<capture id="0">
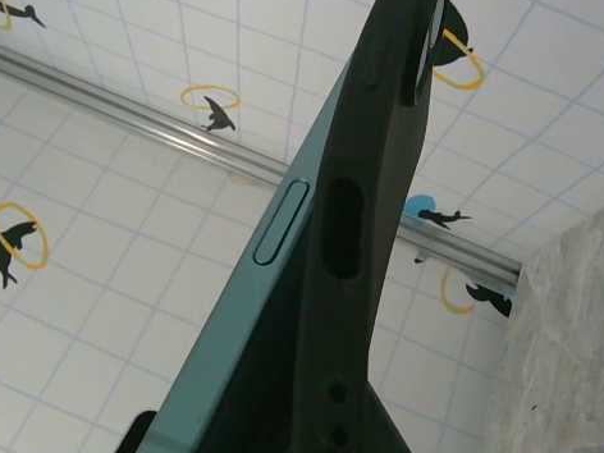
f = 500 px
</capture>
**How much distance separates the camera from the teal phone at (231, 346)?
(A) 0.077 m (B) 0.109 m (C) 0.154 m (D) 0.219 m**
A

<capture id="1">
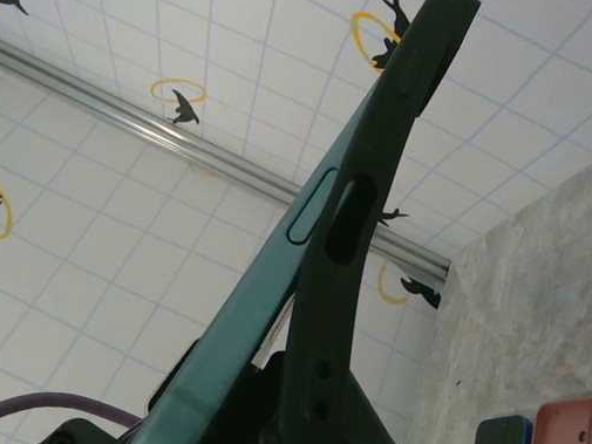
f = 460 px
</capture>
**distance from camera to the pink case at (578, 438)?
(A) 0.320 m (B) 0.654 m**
A

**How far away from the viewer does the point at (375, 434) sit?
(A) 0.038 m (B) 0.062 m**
B

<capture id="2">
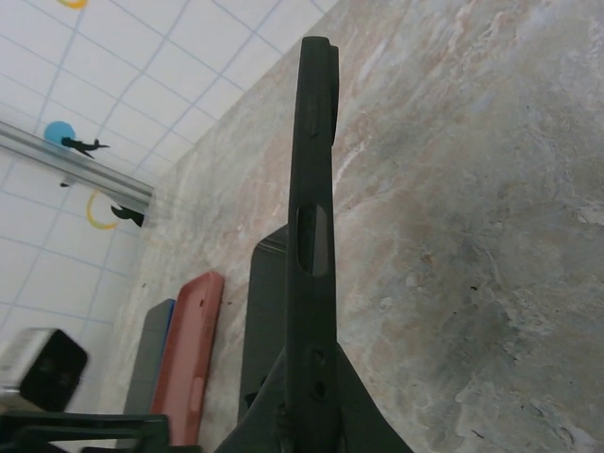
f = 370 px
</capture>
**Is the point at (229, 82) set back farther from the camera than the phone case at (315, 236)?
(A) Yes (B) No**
A

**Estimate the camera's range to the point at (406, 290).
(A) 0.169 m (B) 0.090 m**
A

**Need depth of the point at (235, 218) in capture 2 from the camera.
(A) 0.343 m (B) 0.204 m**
A

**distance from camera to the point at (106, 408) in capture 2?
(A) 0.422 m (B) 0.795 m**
A

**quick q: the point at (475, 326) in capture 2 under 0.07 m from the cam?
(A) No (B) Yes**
A

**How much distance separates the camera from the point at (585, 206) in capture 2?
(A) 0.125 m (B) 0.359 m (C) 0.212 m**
A

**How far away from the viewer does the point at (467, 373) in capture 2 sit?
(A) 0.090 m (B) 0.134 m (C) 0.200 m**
B

